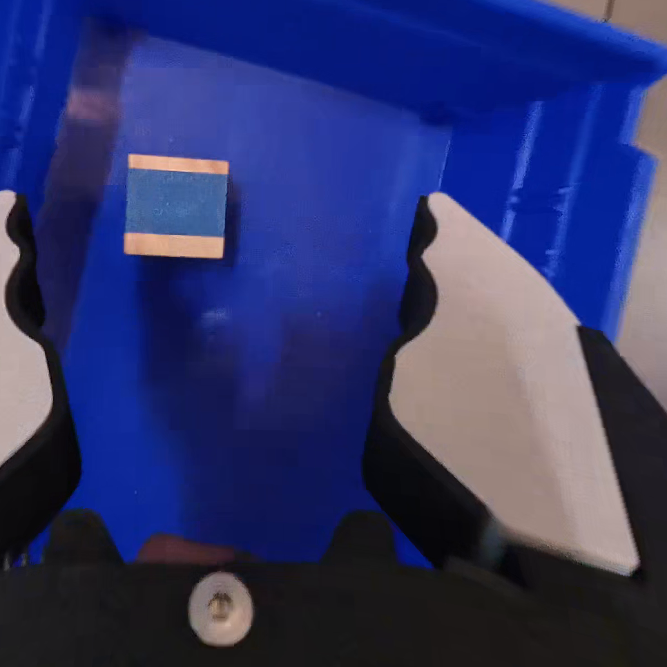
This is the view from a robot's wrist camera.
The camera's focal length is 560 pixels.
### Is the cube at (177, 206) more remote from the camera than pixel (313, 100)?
no

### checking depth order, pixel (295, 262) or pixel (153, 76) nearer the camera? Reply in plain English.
I'd say pixel (153, 76).

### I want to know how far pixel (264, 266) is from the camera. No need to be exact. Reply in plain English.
Close to 262 millimetres.

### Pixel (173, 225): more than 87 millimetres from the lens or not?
yes

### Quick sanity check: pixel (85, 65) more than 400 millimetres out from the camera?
no

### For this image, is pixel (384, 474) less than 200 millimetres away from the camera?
yes

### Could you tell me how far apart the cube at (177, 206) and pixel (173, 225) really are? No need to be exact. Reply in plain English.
It's about 7 millimetres.

